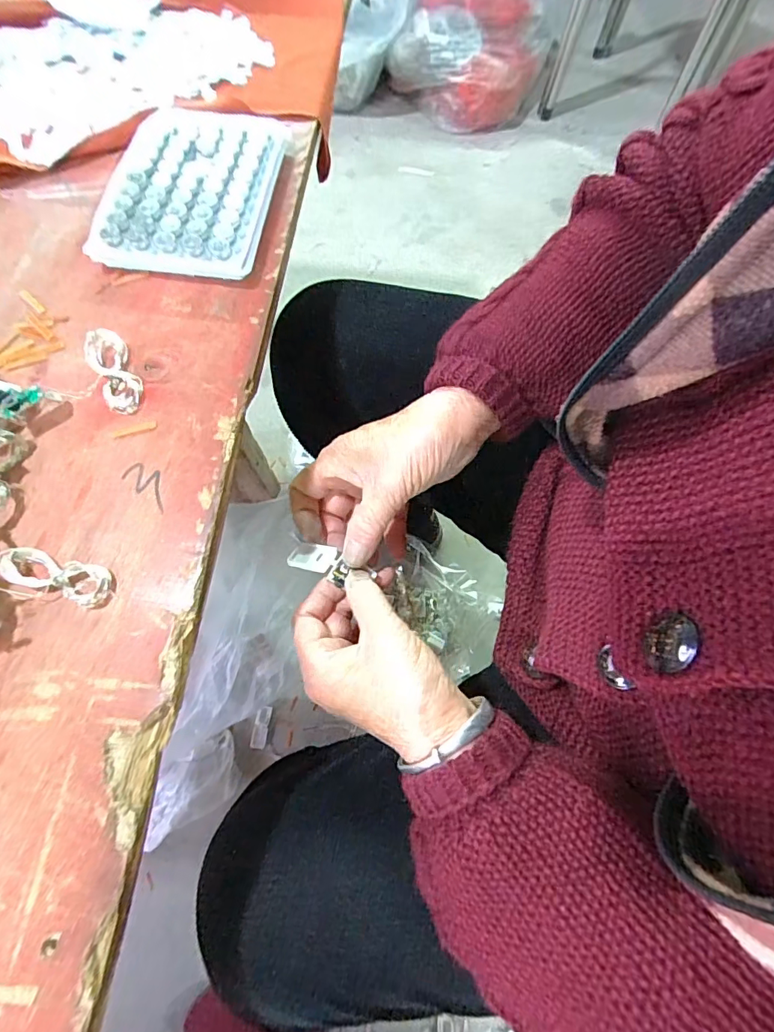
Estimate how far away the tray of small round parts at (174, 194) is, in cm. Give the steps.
Edge pixels: (209, 111), (163, 274)
Real span ~ 10.5 cm
Apparent span = sqrt((209 - 163)**2 + (274 - 111)**2) = 169 px
Focal length ~ 470 px
Depth = focal length * real span / apparent span = 470 * 10.5 / 169 = 29.2 cm
